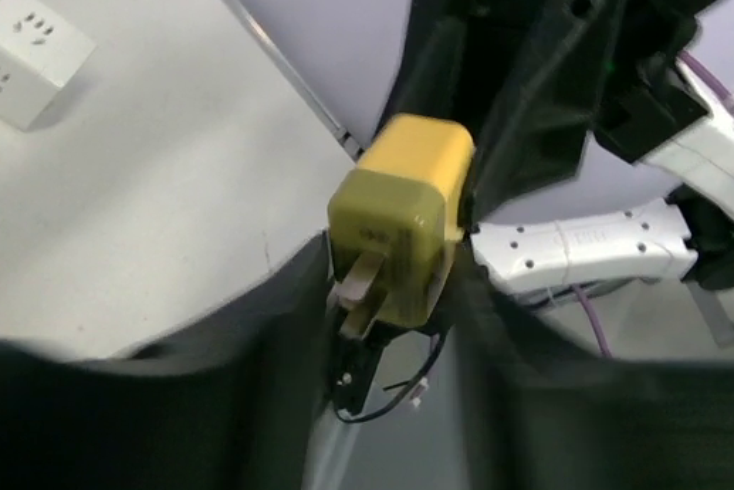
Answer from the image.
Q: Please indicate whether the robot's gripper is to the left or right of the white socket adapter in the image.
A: right
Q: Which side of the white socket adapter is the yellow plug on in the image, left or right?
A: right
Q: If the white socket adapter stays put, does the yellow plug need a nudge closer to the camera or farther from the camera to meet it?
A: farther
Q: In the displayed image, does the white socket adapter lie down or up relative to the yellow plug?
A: up
